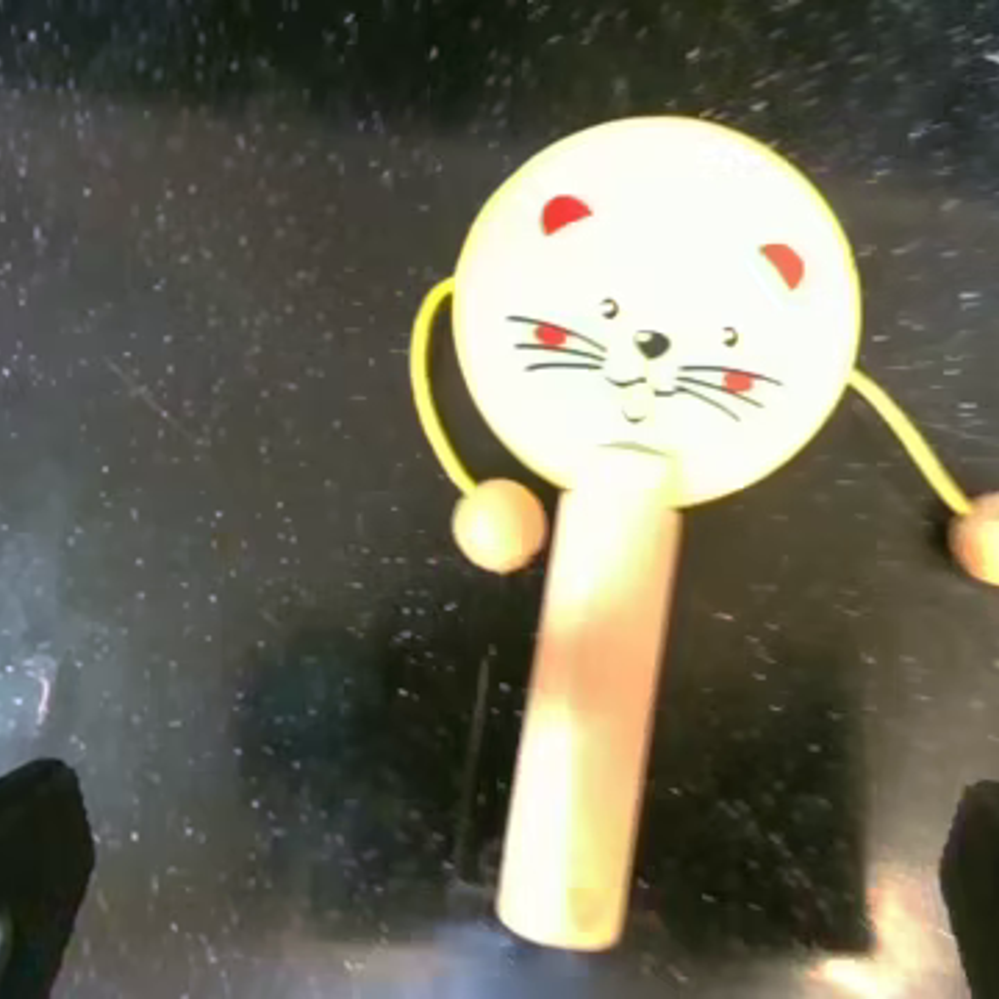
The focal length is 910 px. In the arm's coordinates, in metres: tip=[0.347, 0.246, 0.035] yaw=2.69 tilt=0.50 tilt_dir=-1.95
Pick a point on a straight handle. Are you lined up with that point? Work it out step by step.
Straight handle: pixel (589, 736)
Going straight down, the gripper lands at: (521, 776)
Gap right in the picture ~ 0.007 m
Gap up in the picture ~ 0.006 m
Picture right, in the arm's axes = (cos(yaw), sin(yaw)) = (cos(2.69), sin(2.69)) = (-0.900, 0.436)
Picture up, in the arm's axes = (-sin(yaw), cos(yaw)) = (-0.436, -0.900)
Move = gap right * picture right + gap up * picture up = 0.007 * (-0.900, 0.436) + 0.006 * (-0.436, -0.900) = (-0.009, -0.002) m
Goal = tip + move = (0.347, 0.246) + (-0.009, -0.002) = (0.338, 0.244) m
Distance to move = sqrt((-0.009)**2 + (-0.002)**2) = 0.009 m
Lined up (within 0.02 m)? 0.009 < 0.02, so yes
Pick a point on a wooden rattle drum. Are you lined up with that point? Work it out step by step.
Wooden rattle drum: pixel (653, 306)
Going straight down, the gripper lands at: (521, 776)
Gap right in the picture ~ 0.014 m
Gap up in the picture ~ 0.054 m
Picture right, in the arm's axes = (cos(yaw), sin(yaw)) = (cos(2.69), sin(2.69)) = (-0.900, 0.436)
Picture up, in the arm's axes = (-sin(yaw), cos(yaw)) = (-0.436, -0.900)
Move = gap right * picture right + gap up * picture up = 0.014 * (-0.900, 0.436) + 0.054 * (-0.436, -0.900) = (-0.036, -0.042) m
Goal = tip + move = (0.347, 0.246) + (-0.036, -0.042) = (0.311, 0.204) m
Distance to move = sqrt((-0.036)**2 + (-0.042)**2) = 0.055 m
Lined up (within 0.02 m)? 0.055 >= 0.02, so no
